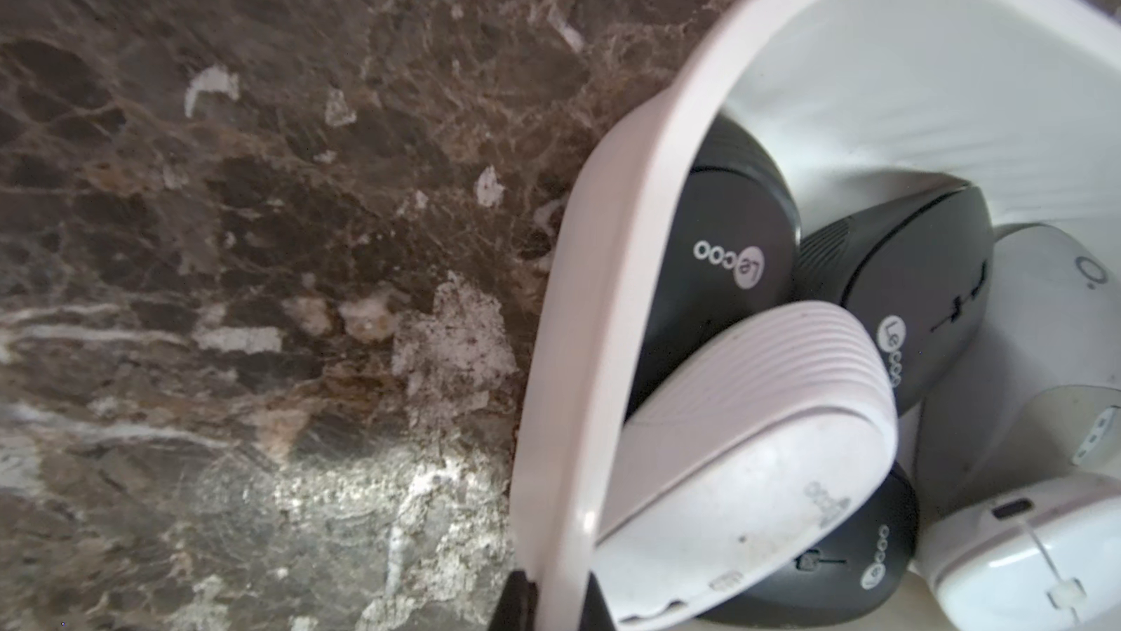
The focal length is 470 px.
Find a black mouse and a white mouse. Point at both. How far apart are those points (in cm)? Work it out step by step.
Black mouse: pixel (901, 260), depth: about 12.4 cm
White mouse: pixel (1041, 555), depth: about 12.6 cm
Difference in the image plane: about 8.3 cm
Depth difference = 12.6 - 12.4 = 0.2 cm
Distance = sqrt(difference in the image plane^2 + depth difference^2) = sqrt(8.3^2 + 0.2^2) = 8.3 cm
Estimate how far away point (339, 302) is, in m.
0.12
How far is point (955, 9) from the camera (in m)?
0.07
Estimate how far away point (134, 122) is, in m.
0.10
